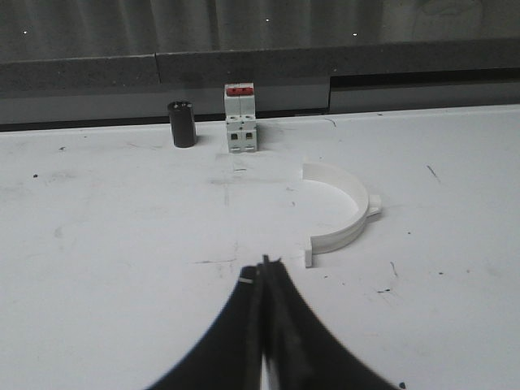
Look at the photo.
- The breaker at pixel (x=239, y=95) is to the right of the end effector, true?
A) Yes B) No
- B) No
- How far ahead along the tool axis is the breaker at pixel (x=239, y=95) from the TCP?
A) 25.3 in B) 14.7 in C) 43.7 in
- B) 14.7 in
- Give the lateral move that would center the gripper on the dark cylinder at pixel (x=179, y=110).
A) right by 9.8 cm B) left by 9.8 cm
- B) left by 9.8 cm
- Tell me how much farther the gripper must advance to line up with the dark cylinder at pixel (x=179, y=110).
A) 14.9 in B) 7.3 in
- A) 14.9 in
